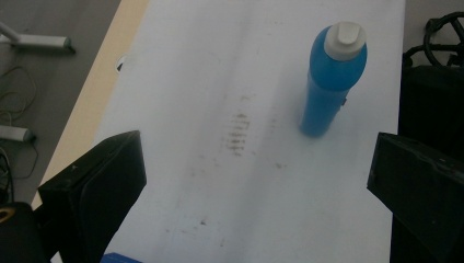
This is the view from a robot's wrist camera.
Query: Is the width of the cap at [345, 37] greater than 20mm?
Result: Yes.
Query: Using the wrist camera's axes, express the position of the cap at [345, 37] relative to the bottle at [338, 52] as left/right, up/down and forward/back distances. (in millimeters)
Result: 1mm to the right, then 9mm up, then 10mm back.
